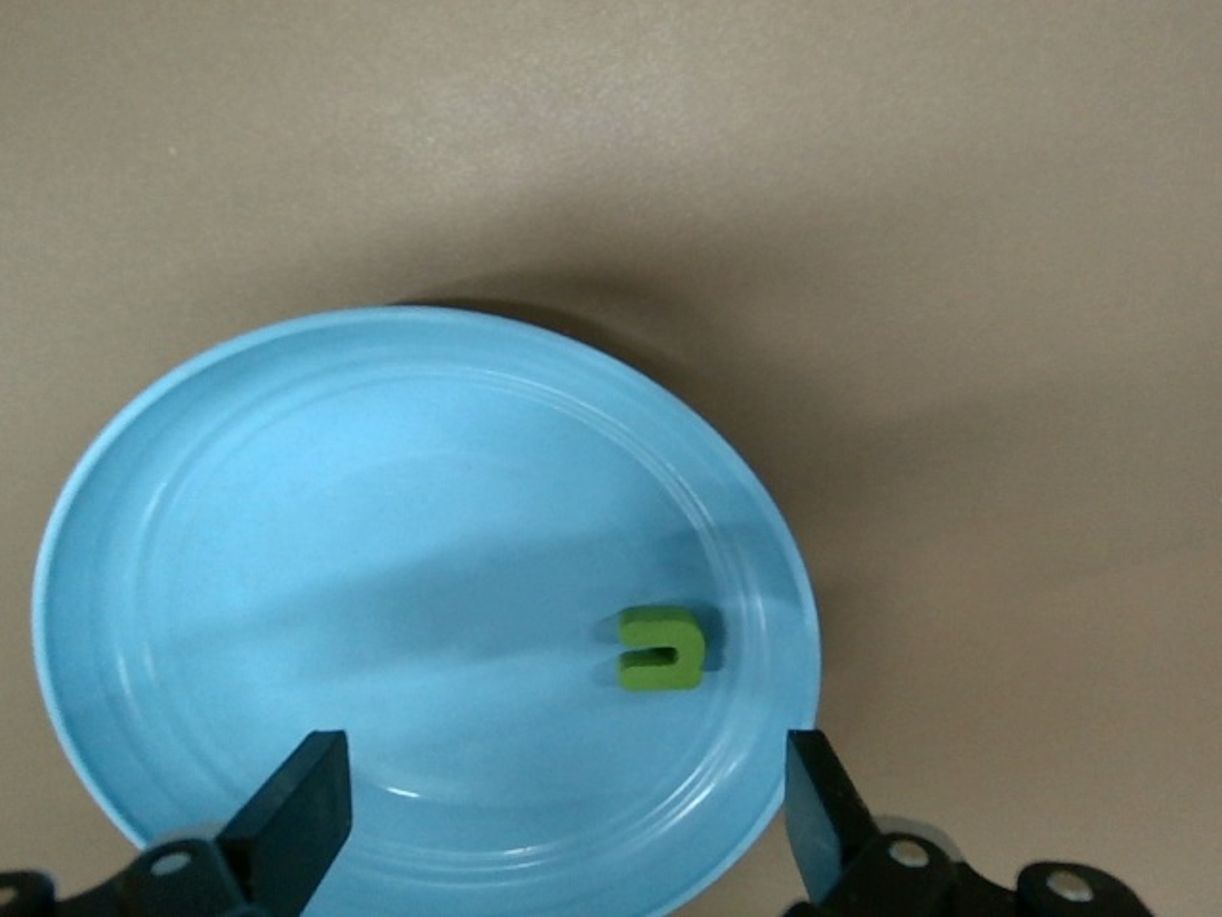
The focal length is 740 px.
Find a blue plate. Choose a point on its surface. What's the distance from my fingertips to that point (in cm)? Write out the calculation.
Where the fingertips would meet: pixel (570, 746), depth: about 16.4 cm
Blue plate: pixel (375, 524), depth: about 19.5 cm
Ahead = object depth - fingertip depth = 19.5 - 16.4 = 3.1 cm
Right of the fingertips: about -5.3 cm
Down from the fingertips: about -4.7 cm
Total distance = sqrt(ahead^2 + right^2 + down^2) = sqrt(3.1^2 + (-5.3)^2 + (-4.7)^2) = 7.7 cm
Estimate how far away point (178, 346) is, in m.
0.181
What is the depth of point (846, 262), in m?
0.179
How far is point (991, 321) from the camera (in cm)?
18.4
